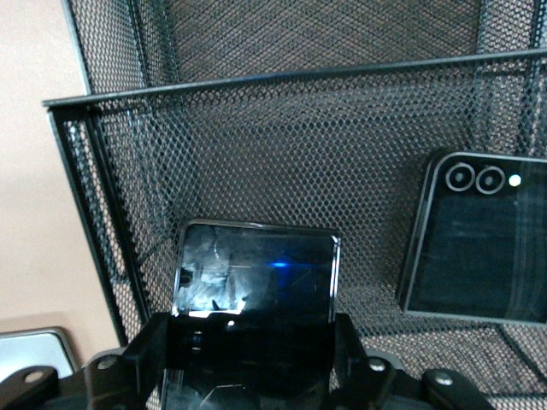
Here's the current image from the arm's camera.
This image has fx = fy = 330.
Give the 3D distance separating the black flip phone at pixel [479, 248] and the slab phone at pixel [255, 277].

10.6 cm

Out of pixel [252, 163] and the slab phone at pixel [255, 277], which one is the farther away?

pixel [252, 163]

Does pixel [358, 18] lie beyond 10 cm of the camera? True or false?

true

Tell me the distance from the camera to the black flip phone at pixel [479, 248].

15.4 cm

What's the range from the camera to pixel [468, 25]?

25.1 cm

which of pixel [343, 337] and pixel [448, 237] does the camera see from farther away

pixel [448, 237]

